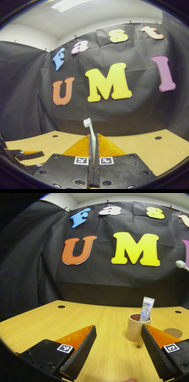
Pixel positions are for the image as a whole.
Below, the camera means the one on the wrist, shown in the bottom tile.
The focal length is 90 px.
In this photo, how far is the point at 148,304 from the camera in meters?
0.229

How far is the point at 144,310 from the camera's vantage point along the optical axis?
23.7 centimetres

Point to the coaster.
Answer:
(173, 332)

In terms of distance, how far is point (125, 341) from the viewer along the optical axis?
0.232 metres

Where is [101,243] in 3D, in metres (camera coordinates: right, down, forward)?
(0.028, -0.379, 0.616)

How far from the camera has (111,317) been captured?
1.449ft

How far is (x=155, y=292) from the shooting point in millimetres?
517

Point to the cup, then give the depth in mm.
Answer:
[135, 330], 212 mm

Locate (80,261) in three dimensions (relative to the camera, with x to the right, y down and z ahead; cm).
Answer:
(-11.9, -21.8, 66.8)

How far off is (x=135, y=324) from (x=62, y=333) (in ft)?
0.838

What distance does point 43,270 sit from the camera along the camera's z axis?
76.4 cm

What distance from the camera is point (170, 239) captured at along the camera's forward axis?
0.421 meters

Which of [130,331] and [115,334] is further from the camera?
[115,334]

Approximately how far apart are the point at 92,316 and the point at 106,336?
0.610ft

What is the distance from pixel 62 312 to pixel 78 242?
0.610m

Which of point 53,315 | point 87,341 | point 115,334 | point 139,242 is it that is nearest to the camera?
point 87,341

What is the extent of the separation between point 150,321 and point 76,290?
56.2 centimetres

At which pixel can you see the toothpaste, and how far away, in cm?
(147, 313), 22.8 cm

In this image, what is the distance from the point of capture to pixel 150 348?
0.238 ft
